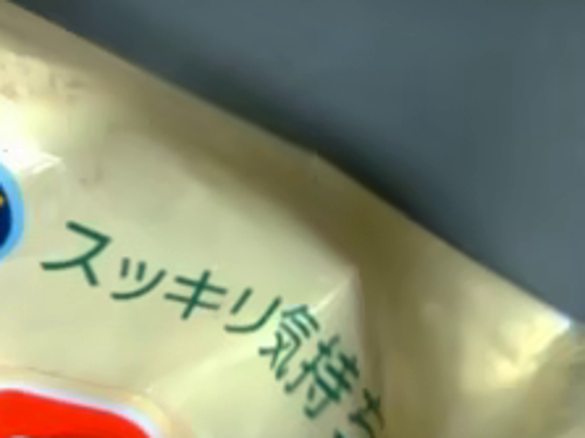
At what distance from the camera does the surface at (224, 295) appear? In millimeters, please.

99 millimeters

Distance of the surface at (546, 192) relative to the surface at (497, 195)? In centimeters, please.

0.8 centimeters

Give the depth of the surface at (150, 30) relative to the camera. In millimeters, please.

123 millimeters

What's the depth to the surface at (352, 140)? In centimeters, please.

12.6 centimeters

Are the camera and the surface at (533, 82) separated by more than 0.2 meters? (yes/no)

no

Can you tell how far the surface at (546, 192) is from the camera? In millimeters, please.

128 millimeters

